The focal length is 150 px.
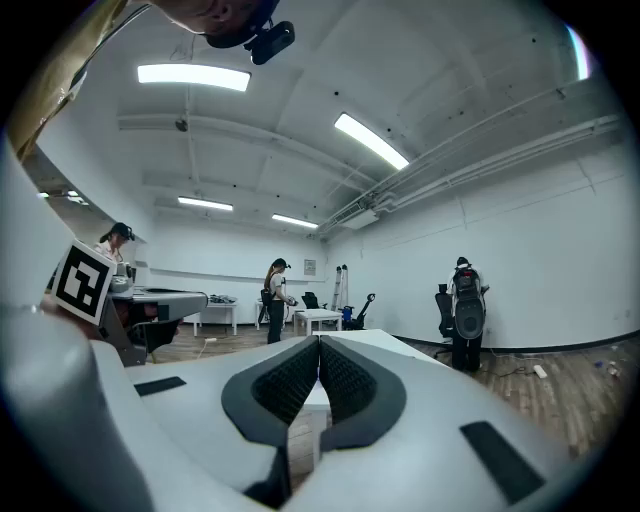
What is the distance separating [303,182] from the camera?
3.178 meters

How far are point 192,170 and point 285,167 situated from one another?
1.925 metres

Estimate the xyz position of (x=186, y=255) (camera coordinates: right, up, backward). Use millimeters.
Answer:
(-3632, 140, -3323)

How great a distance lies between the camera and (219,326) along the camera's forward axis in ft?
11.455

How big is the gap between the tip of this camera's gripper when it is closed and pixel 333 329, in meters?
4.420

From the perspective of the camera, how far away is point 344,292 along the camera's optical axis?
4.492 meters

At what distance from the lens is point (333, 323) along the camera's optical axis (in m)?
4.519

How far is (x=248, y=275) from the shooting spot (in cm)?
417.4

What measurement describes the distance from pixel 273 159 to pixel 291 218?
1408 mm

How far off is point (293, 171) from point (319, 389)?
3.370m

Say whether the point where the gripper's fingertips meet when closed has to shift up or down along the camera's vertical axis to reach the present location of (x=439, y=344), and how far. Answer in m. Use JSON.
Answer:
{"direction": "down", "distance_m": 1.502}

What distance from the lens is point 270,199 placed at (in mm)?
3633

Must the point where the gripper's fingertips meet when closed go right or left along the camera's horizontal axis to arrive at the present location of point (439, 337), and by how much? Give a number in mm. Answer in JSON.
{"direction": "right", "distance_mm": 2218}

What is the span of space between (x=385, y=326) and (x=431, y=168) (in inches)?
141.24

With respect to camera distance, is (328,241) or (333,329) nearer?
(333,329)

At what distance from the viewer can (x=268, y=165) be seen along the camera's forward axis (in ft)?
8.298

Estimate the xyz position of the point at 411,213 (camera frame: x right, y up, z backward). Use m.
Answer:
(2.060, 1.059, -3.001)

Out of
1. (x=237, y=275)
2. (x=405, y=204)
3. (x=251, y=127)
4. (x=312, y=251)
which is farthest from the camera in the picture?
(x=312, y=251)

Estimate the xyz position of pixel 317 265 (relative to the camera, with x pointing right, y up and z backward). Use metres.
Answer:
(-0.082, -0.181, -5.465)

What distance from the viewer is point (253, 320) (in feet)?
13.224

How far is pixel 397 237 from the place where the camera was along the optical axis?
129.09 inches

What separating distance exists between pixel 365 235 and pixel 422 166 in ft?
7.519

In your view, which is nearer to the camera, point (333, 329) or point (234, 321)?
point (234, 321)

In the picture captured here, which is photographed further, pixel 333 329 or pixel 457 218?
pixel 333 329

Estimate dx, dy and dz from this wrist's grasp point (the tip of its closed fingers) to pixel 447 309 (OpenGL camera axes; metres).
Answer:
(2.026, -0.720, -1.793)

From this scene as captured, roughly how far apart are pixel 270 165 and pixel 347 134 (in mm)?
1559

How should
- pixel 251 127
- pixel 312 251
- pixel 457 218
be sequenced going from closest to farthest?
1. pixel 251 127
2. pixel 457 218
3. pixel 312 251
